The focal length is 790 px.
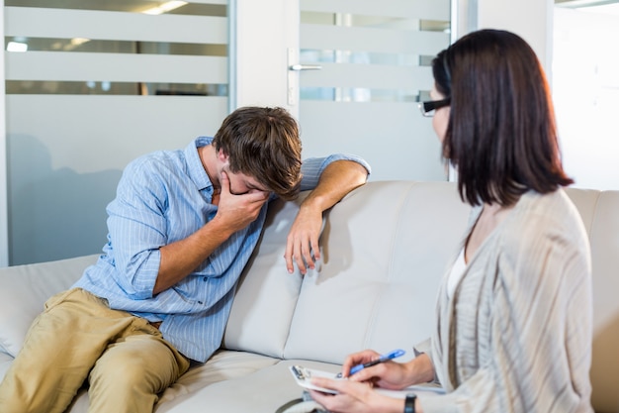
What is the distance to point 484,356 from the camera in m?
1.29

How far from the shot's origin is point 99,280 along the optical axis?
214 centimetres

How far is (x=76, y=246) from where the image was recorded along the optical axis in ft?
10.6

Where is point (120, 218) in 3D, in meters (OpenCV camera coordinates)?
(-0.49, 0.03, 2.03)

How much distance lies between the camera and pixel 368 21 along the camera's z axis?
4.04m

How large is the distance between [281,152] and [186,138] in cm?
160

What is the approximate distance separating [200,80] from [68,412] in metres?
1.99

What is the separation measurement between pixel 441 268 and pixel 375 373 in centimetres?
55

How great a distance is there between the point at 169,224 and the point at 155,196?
0.09 metres

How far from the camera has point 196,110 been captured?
3566mm

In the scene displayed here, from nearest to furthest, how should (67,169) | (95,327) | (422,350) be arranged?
(422,350), (95,327), (67,169)

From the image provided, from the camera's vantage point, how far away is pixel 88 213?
3252 millimetres

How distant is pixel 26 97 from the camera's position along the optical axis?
10.2 feet

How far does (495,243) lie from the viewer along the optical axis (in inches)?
49.2

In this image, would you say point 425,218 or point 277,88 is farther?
point 277,88

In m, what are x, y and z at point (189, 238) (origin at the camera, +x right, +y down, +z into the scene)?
(-0.31, 0.08, 2.03)

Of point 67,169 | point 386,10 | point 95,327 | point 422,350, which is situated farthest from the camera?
point 386,10

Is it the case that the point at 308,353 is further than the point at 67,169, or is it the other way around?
the point at 67,169

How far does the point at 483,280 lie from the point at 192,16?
2.59 metres

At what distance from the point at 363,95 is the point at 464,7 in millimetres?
825

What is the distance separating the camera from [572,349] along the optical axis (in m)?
1.24

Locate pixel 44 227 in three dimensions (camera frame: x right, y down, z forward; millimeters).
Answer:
(-1064, 83, 3156)

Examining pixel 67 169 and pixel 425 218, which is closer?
pixel 425 218
